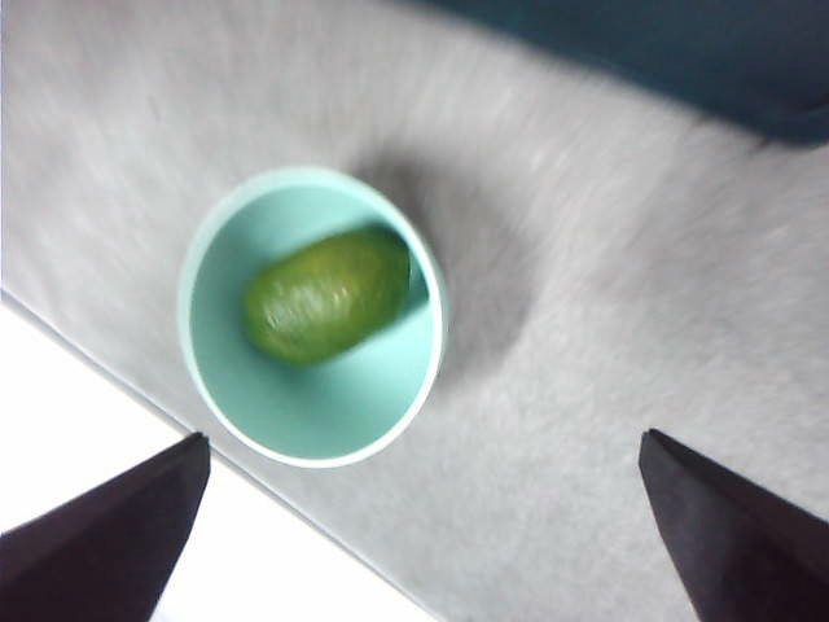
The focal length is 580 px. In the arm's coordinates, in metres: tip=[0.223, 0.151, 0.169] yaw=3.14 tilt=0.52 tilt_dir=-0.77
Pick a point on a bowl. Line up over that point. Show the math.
Bowl: pixel (311, 429)
Spot straight below the gripper: (551, 372)
Offset right in the picture: about -0.096 m
Offset up in the picture: about -0.026 m
Picture right, in the arm's axes = (cos(yaw), sin(yaw)) = (cos(3.14), sin(3.14)) = (-1.000, 0.002)
Picture up, in the arm's axes = (-sin(yaw), cos(yaw)) = (-0.002, -1.000)
Move = offset right * picture right + offset up * picture up = -0.096 * (-1.000, 0.002) + (-0.026) * (-0.002, -1.000) = (0.096, 0.026) m
New position = tip + move = (0.223, 0.151) + (0.096, 0.026) = (0.319, 0.177) m
Length of the move = sqrt(0.096^2 + 0.026^2) = 0.099 m
Lined up already (within 0.02 m)? 0.099 >= 0.02, so no
